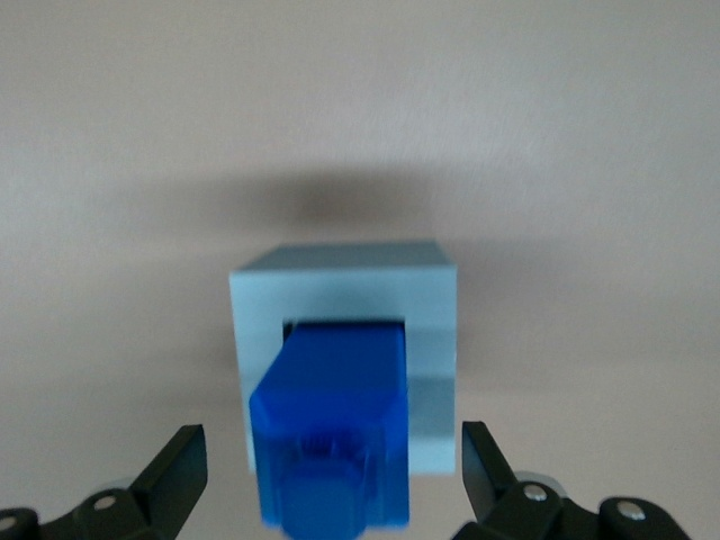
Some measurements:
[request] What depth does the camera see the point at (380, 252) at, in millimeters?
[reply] Approximately 211 mm.
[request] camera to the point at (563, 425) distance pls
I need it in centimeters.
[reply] Approximately 26.1 cm.
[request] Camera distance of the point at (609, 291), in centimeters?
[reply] Approximately 24.6 cm.
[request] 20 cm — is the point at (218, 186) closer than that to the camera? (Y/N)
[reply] N.
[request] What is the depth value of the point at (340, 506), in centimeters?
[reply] Approximately 11.2 cm.
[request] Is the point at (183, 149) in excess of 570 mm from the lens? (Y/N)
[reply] N.
